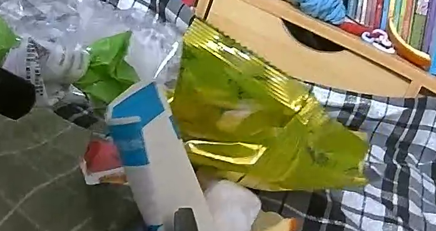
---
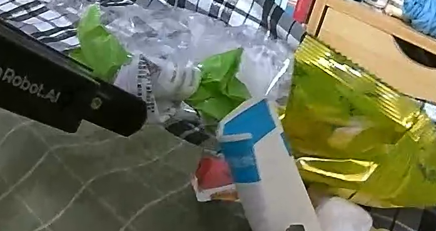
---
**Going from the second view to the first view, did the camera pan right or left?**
right

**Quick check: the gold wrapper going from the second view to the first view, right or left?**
left

